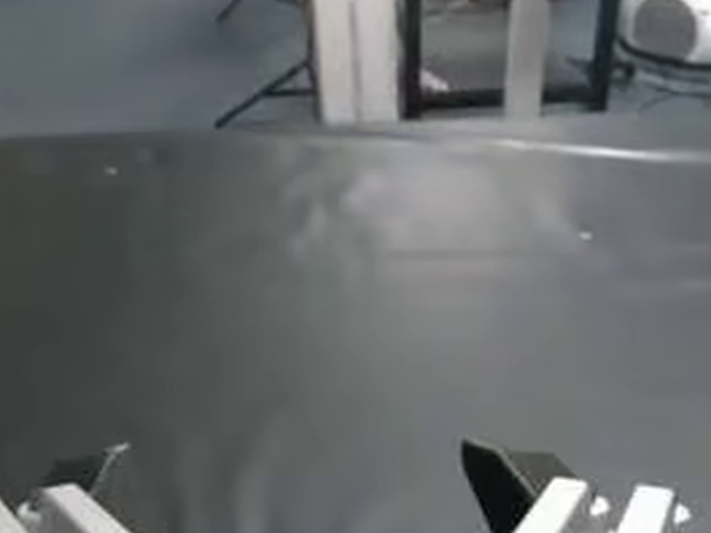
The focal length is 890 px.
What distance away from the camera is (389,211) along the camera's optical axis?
0.501 metres

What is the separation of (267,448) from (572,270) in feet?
0.607

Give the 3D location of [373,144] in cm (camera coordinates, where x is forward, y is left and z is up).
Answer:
(56.8, -1.0, 7.8)

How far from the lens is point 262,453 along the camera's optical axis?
34.8 cm

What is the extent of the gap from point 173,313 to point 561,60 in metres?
2.461

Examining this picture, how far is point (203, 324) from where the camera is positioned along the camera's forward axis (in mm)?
418

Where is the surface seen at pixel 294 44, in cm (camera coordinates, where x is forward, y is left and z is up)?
(308.6, 21.8, 77.5)

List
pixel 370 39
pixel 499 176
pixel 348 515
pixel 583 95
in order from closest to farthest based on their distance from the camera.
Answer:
pixel 348 515 < pixel 499 176 < pixel 370 39 < pixel 583 95

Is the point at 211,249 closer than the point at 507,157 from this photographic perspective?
Yes

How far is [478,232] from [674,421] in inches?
6.06

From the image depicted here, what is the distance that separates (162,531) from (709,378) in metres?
0.230

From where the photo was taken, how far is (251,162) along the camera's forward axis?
0.551 metres

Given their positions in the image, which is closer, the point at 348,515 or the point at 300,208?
the point at 348,515

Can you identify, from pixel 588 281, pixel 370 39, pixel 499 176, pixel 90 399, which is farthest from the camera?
pixel 370 39

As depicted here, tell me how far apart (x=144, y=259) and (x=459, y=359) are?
17.7 centimetres

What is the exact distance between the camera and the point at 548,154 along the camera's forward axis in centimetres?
55.0

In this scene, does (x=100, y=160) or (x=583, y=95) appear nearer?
(x=100, y=160)

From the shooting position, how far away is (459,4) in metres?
3.298

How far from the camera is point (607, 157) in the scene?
54.5 cm

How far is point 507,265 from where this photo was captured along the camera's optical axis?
453 mm

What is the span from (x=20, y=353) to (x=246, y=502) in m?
0.144

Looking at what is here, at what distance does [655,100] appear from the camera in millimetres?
2534

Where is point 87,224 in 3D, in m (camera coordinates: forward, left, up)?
(0.495, 0.154, 0.024)
